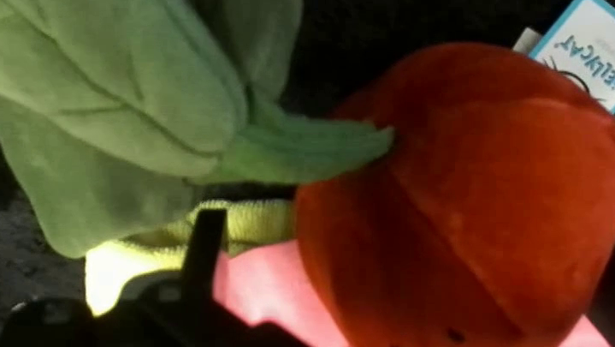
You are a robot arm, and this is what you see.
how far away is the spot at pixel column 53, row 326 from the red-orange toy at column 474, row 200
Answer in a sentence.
The distance is about 7.6cm.
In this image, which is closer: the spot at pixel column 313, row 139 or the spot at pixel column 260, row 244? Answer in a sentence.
The spot at pixel column 313, row 139 is nearer the lens.
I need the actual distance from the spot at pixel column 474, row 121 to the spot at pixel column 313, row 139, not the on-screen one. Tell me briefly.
Straight line: 3.1cm.
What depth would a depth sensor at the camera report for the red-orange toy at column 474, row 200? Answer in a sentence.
I'd say 11.5cm.
